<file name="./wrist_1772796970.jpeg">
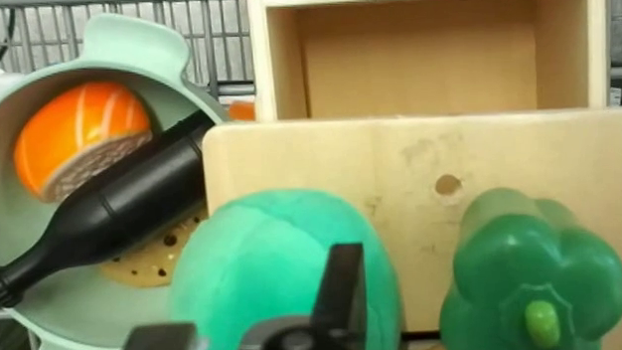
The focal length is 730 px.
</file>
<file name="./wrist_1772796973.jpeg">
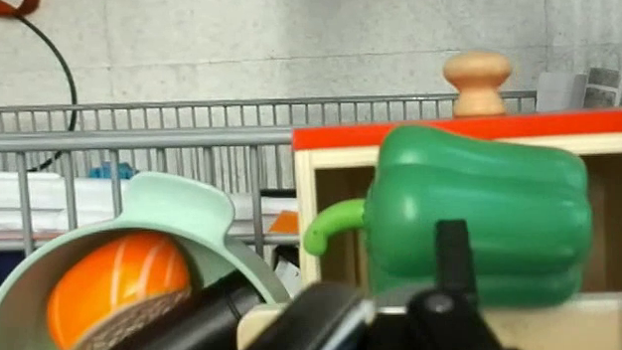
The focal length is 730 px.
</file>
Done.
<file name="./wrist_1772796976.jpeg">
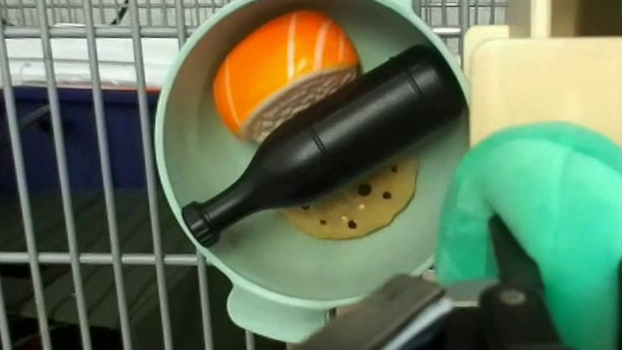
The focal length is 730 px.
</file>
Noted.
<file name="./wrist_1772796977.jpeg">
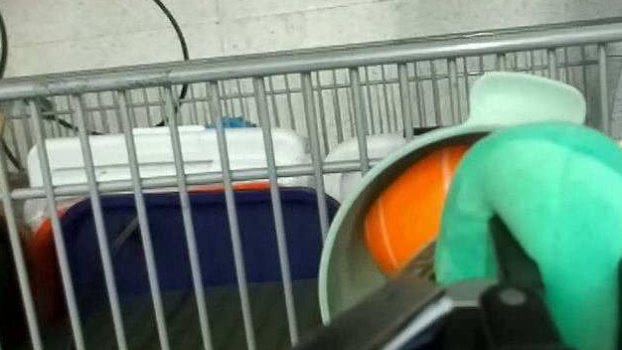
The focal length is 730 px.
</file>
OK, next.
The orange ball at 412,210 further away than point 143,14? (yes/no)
No
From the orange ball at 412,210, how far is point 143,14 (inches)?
33.9 in
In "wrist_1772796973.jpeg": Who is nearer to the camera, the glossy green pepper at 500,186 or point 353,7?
The glossy green pepper at 500,186
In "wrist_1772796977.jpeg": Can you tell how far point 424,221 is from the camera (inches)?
10.1 in
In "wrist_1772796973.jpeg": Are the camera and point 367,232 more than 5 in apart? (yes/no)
Yes
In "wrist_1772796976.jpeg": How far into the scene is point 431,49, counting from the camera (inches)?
10.2 in
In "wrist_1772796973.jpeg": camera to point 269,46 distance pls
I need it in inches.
40.0 in
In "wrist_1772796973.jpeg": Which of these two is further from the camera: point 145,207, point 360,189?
Point 145,207
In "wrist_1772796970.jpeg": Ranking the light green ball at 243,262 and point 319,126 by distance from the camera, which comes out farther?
Point 319,126
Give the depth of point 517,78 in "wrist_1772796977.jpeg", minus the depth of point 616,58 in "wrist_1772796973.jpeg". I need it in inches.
-27.7 in
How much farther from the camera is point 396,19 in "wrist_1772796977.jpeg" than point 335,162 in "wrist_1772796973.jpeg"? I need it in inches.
30.1 in
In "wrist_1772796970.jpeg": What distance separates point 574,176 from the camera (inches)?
8.7 in
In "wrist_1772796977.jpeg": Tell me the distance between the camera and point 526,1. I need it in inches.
36.6 in
